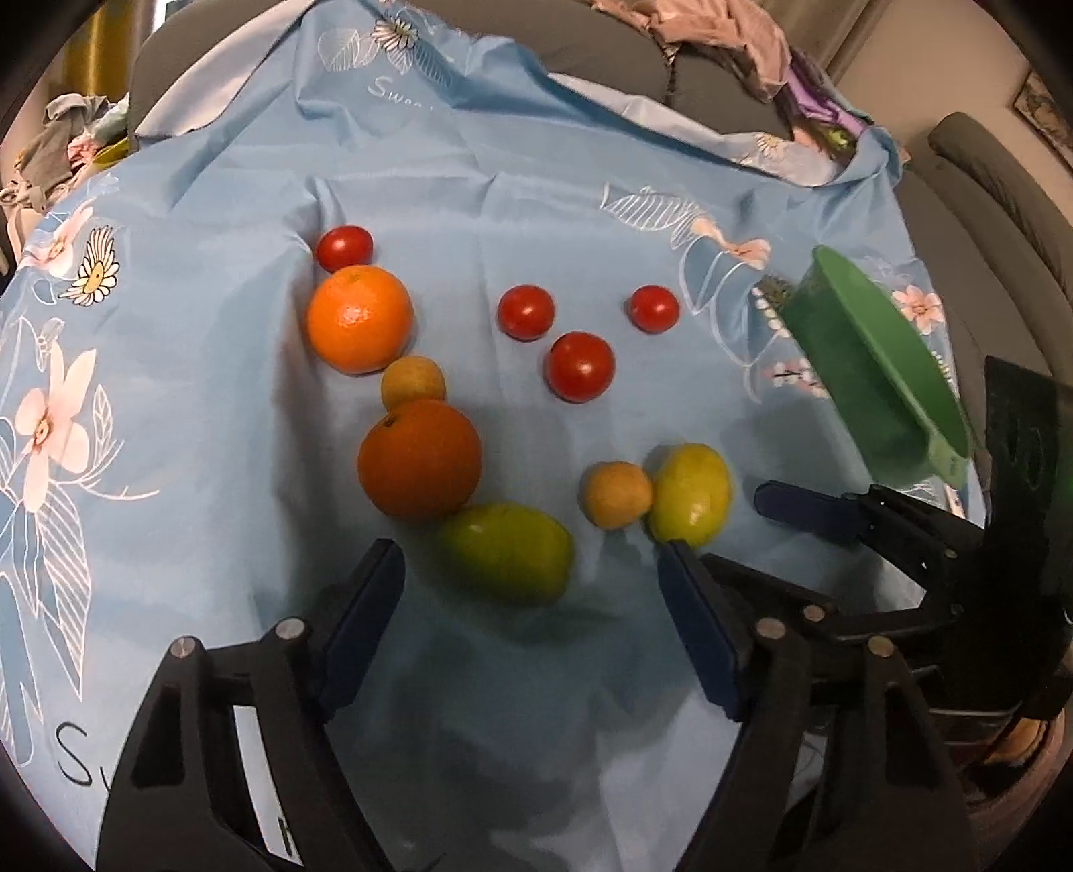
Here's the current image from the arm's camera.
How much is the width of the small yellow fruit at <616, 495>?
Answer: 2.7cm
Could you work out the distance between the small orange fruit at <359, 316> and the small yellow fruit at <616, 495>?
Answer: 11.7cm
In terms of distance to the camera, which is greater: the blue flowered cloth at <348, 125> or the small yellow fruit at <616, 495>?
Answer: The blue flowered cloth
